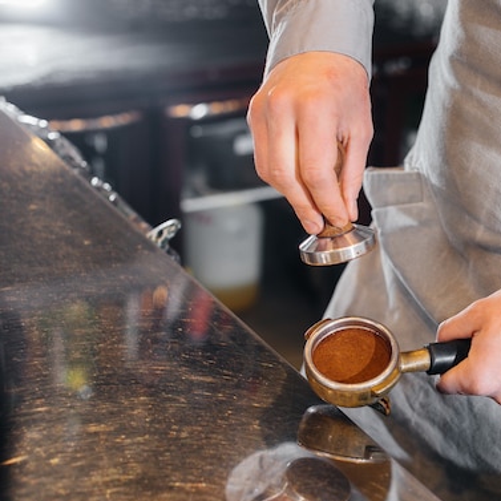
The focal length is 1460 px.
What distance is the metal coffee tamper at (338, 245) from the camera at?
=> About 1119 mm
